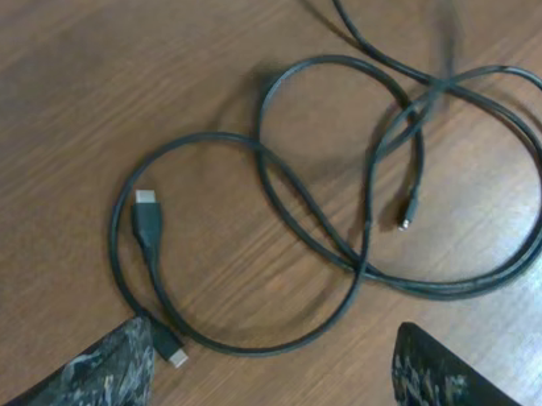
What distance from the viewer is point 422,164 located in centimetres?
33.7

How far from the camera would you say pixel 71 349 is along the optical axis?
0.954 feet

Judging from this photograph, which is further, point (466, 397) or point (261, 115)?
point (261, 115)

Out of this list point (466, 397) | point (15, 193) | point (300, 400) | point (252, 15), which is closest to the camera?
point (466, 397)

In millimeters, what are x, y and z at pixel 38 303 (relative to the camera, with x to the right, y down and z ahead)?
(-159, 69, 297)

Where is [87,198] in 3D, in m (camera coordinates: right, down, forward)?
(-0.135, -0.004, 0.318)

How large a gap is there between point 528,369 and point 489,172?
0.151 meters

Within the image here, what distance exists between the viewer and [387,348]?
304 mm

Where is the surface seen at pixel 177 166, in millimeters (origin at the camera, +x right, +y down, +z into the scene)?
(-71, -28, 328)

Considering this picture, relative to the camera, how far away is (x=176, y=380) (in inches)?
11.42

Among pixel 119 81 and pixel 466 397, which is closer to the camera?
pixel 466 397

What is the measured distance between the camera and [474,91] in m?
0.362

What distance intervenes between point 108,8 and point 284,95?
0.168 meters

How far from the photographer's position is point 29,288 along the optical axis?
0.299 meters

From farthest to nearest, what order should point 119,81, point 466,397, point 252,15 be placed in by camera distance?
point 252,15
point 119,81
point 466,397

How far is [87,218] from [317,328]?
183mm

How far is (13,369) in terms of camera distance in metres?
0.285

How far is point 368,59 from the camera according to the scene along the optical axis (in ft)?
1.192

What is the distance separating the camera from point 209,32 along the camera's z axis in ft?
1.183

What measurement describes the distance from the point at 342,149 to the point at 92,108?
19.9cm

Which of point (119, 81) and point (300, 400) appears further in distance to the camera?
point (119, 81)

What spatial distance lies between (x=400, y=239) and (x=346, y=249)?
44 mm

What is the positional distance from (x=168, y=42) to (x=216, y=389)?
0.271 metres
